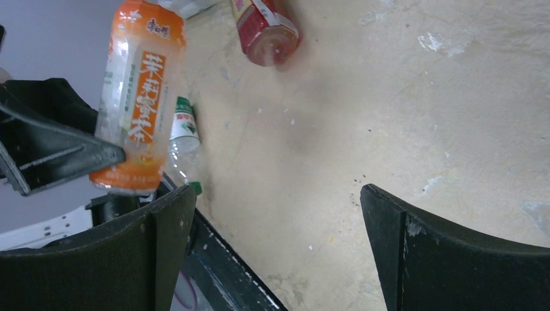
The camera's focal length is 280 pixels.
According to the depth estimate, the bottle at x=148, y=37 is 25 centimetres from the camera.
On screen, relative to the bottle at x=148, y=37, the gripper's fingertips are lower.
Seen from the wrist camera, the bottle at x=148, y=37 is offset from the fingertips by 11 centimetres left.
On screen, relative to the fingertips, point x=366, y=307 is lower.
